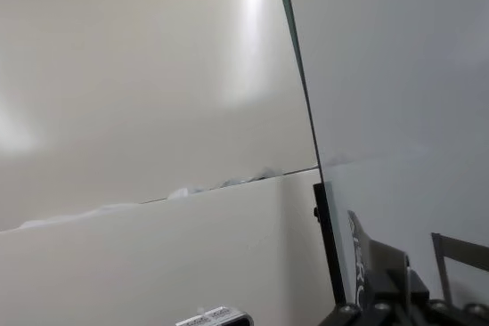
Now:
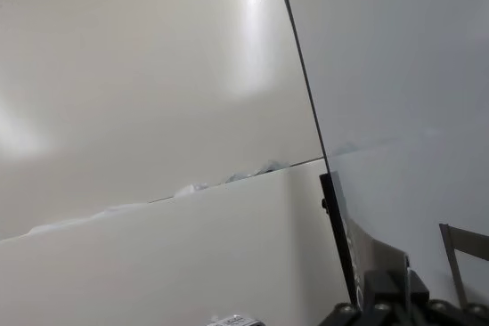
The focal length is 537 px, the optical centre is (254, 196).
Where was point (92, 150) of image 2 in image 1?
[87, 149]
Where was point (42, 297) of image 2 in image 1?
[32, 290]
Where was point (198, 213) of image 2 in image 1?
[191, 215]
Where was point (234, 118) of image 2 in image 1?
[230, 125]
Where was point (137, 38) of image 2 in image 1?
[138, 43]
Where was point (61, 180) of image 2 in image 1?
[56, 177]
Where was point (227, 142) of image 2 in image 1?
[222, 148]
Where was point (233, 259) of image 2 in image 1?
[224, 261]
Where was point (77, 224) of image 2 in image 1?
[71, 221]
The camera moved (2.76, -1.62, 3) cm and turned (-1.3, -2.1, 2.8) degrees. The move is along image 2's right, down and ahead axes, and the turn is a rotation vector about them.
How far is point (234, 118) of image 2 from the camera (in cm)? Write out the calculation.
Match in image 1: (230, 125)
Lens distortion: small
Corrected for the turn = (230, 125) rotated by (1.3, 2.1, -2.8) degrees = (246, 113)
Shift in x = 246 - 234 = 12 px
Pixels from centre = 246 - 254 = -8 px
Depth = (focal length × move right - pixels from centre × move ahead) / shift = (537 × 2.76 - (-8) × 3) / 12 = (1482.12 - (-24)) / 12 = 1506.12 / 12 = 125.5 cm
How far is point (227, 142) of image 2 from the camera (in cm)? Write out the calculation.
Match in image 1: (222, 148)
Lens distortion: small
Corrected for the turn = (222, 148) rotated by (1.3, 2.1, -2.8) degrees = (239, 137)
Shift in x = 239 - 227 = 12 px
Pixels from centre = 239 - 254 = -15 px
Depth = (focal length × move right - pixels from centre × move ahead) / shift = (537 × 2.76 - (-15) × 3) / 12 = (1482.12 - (-45)) / 12 = 1527.12 / 12 = 127.3 cm
